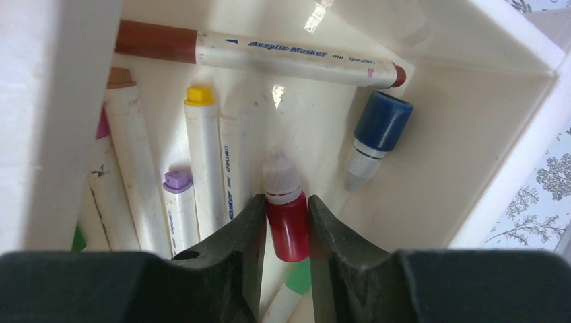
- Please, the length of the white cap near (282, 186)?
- approx. 0.027 meters
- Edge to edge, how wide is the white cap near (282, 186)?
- approx. 0.015 meters
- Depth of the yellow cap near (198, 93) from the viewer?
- approx. 0.119 meters
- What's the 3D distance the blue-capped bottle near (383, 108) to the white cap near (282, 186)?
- approx. 0.055 meters
